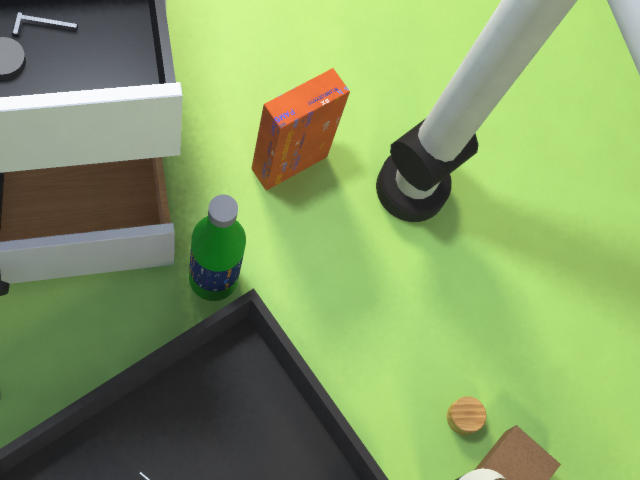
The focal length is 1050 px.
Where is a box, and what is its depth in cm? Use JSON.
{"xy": [298, 128], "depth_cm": 119.4}
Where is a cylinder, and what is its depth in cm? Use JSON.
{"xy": [466, 415], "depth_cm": 123.9}
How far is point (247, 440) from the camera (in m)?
1.215
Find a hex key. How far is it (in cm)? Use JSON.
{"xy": [39, 21], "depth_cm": 93.9}
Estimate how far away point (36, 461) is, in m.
1.174
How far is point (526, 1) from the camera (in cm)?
89.1
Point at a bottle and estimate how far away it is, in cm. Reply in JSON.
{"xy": [217, 250], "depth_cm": 112.2}
